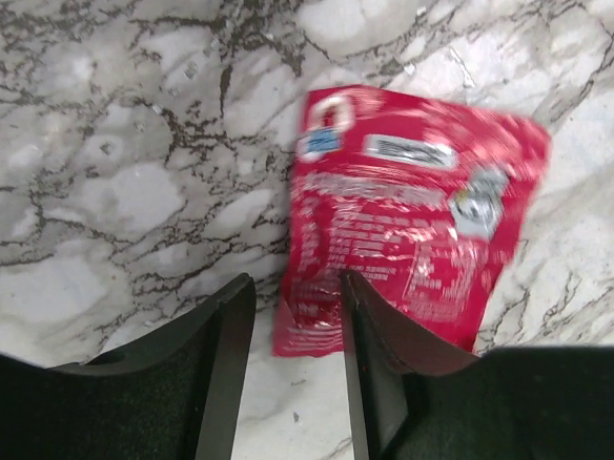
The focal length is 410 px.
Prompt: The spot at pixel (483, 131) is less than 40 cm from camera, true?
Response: Yes

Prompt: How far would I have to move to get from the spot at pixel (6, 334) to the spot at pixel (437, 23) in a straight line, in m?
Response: Close to 0.176 m.

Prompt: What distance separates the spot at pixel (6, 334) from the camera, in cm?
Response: Approximately 13.9 cm.

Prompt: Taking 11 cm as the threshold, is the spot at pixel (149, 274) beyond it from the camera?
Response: Yes

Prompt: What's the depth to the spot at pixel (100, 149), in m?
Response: 0.124 m from the camera.

